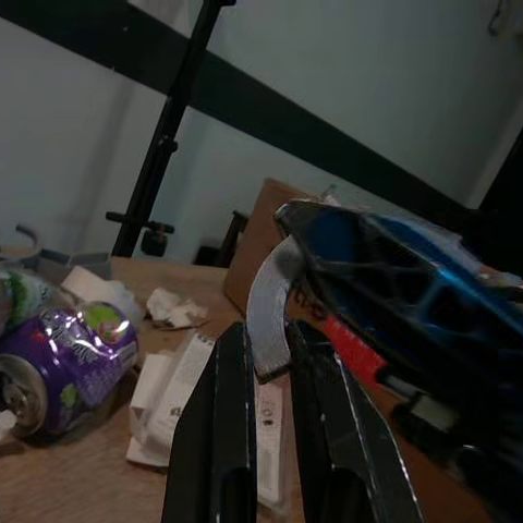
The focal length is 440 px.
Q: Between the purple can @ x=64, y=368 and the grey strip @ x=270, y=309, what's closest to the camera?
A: the grey strip
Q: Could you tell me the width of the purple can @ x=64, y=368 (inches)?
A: 2.7 in
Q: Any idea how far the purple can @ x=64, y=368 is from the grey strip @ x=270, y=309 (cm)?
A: 18.9 cm
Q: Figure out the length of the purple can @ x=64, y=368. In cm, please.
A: 9.7 cm
